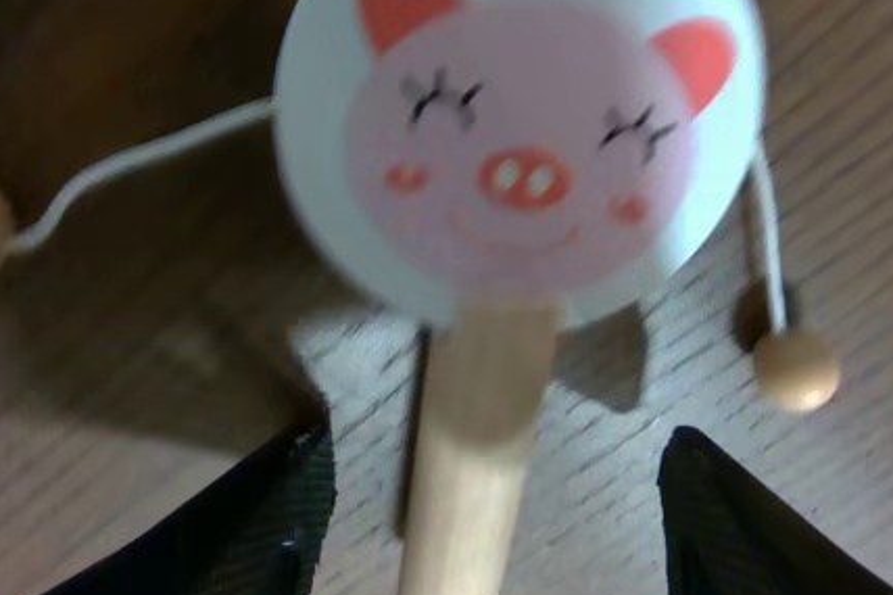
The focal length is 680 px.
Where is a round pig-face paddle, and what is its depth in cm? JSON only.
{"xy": [520, 76], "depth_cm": 6.3}
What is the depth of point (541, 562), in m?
0.12
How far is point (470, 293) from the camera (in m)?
0.07
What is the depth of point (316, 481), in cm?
9.4
